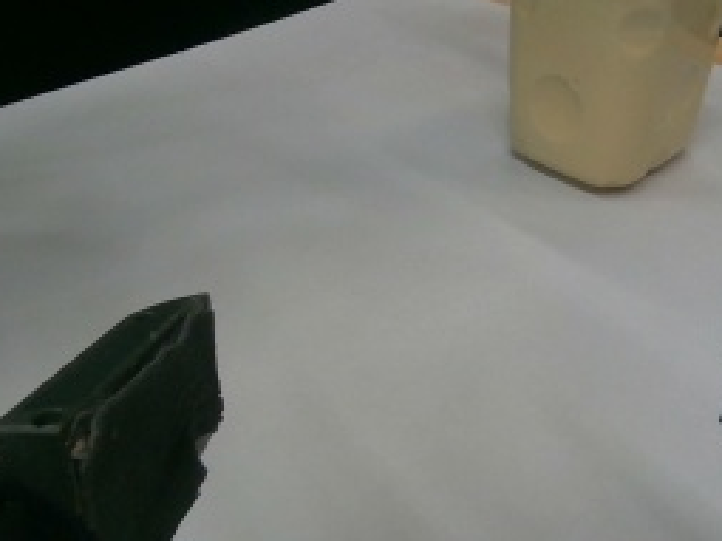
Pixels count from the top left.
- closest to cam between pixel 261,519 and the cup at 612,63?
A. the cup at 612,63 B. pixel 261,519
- B. pixel 261,519
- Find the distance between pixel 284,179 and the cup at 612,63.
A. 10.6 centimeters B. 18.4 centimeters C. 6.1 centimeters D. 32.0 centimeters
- B. 18.4 centimeters
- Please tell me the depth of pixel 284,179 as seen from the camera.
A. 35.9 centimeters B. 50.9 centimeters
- A. 35.9 centimeters
